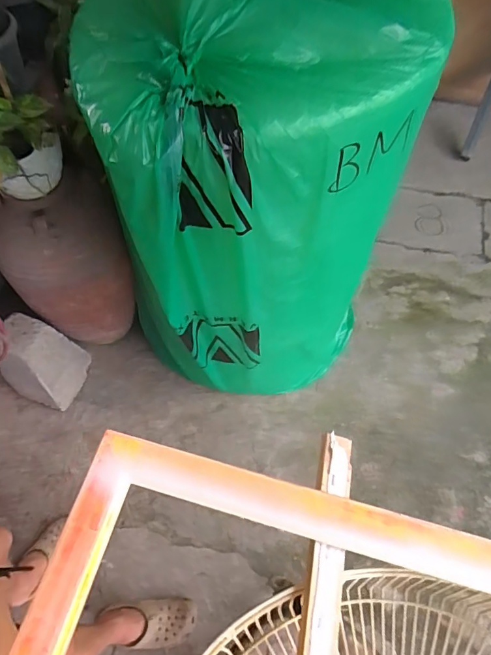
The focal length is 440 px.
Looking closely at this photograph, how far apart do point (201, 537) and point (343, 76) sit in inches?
44.17

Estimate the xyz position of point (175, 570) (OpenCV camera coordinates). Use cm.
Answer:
(-19.3, 66.6, 115.1)

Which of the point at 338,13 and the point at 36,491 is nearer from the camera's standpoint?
the point at 338,13

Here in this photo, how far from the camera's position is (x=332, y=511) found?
0.363 meters

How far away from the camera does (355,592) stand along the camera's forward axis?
0.398 m

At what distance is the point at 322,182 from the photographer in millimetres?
683

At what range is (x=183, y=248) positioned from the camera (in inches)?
32.49

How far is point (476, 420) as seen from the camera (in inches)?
54.74

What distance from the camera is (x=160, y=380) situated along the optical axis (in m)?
1.395

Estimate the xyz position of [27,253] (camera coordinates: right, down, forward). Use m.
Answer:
(-0.529, -0.176, 1.027)

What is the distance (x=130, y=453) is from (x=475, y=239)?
177.2cm

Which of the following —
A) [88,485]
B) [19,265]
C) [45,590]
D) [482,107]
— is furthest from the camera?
[482,107]

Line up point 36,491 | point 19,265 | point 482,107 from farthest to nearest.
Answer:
point 482,107 > point 36,491 > point 19,265

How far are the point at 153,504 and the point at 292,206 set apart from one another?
0.975 m

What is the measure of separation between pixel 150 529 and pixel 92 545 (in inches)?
38.37

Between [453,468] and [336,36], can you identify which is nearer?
[336,36]

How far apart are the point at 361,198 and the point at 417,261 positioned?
1.040m

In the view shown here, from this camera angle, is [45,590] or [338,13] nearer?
[45,590]

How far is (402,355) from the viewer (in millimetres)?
1518

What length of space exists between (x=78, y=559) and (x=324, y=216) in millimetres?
615

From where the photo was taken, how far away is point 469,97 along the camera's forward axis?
6.870 feet

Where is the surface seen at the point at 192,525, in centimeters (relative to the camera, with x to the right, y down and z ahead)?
(-15.8, 57.6, 123.0)

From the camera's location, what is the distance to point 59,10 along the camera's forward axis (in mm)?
1178
